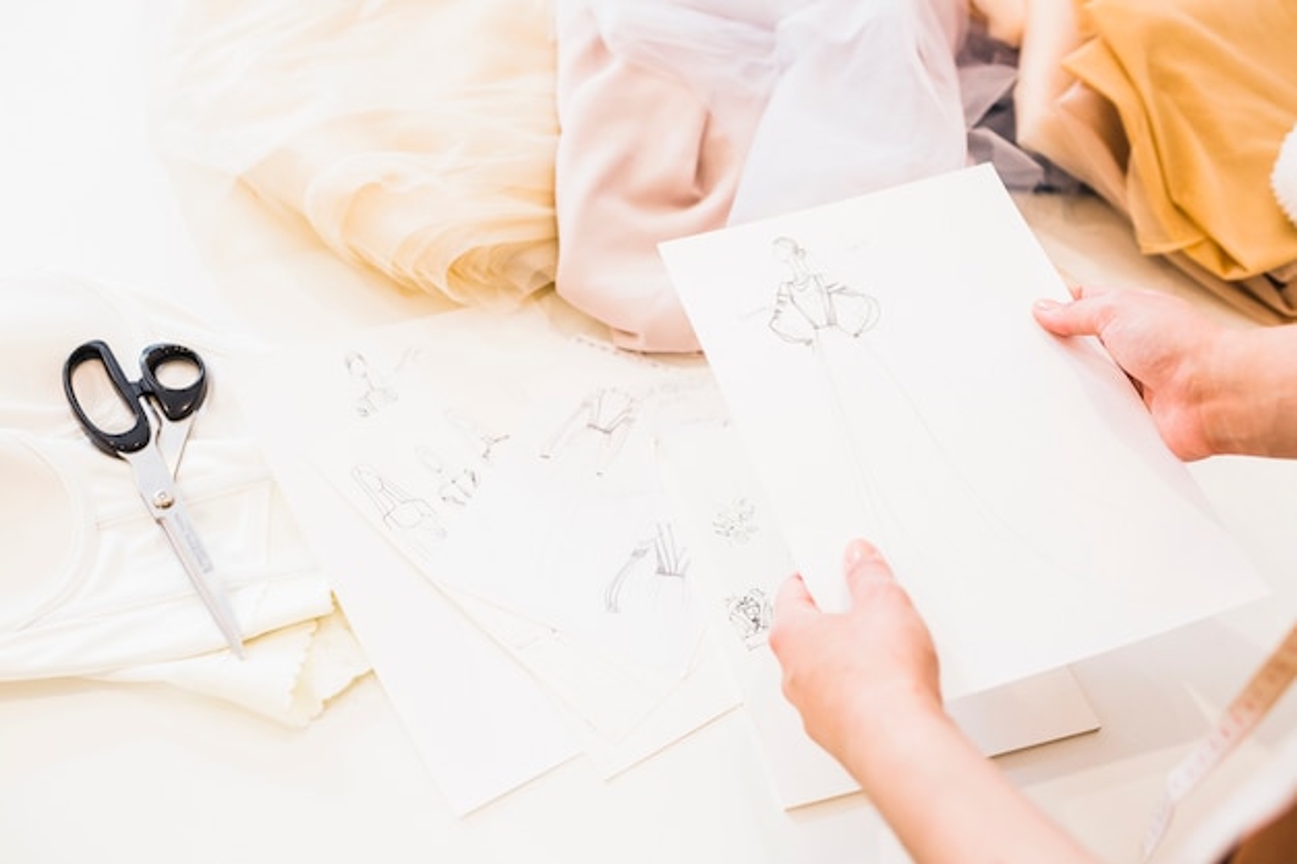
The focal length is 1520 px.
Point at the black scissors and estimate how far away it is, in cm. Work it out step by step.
Position in the image: (154, 444)
Edge pixels: (96, 340), (241, 655)
Size in pixels = √((241 − 96)² + (655 − 340)²) = 347 px
Real size ≈ 19.2 cm
Distance from the camera = focal length × real size ÷ size in pixels = 1520 × 19.2 ÷ 347 = 84.1 cm
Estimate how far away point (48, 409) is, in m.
0.844
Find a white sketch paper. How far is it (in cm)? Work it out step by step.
Position in the image: (956, 432)
Edge pixels: (728, 228), (1171, 626)
Size in pixels = √((1171 − 728)² + (626 − 228)²) = 596 px
Real size ≈ 30.0 cm
Distance from the camera = focal length × real size ÷ size in pixels = 1520 × 30.0 ÷ 596 = 76.5 cm
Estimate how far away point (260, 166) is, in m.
0.946
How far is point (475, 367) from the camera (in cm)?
91.1
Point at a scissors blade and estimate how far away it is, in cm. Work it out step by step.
Position in the image: (183, 539)
Edge pixels: (139, 450), (243, 657)
Size in pixels = √((243 − 139)² + (657 − 450)²) = 232 px
Real size ≈ 12.3 cm
Distance from the camera = focal length × real size ÷ size in pixels = 1520 × 12.3 ÷ 232 = 80.6 cm
